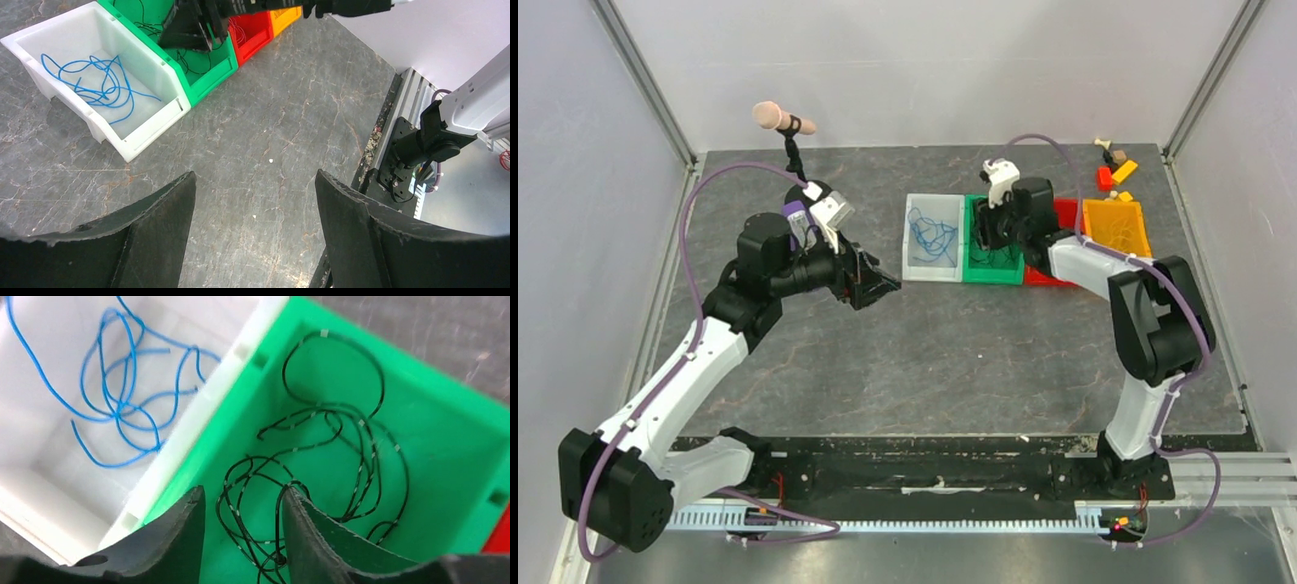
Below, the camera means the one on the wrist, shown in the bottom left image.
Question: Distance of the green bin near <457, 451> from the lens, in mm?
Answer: 173 mm.

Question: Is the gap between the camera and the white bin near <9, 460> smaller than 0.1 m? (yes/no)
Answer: No.

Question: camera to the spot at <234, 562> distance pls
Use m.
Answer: 0.214 m.

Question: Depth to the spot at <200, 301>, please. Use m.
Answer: 0.200 m.

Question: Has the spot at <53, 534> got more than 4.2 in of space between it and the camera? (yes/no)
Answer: Yes.

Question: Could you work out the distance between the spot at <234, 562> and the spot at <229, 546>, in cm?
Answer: 1.0 cm.

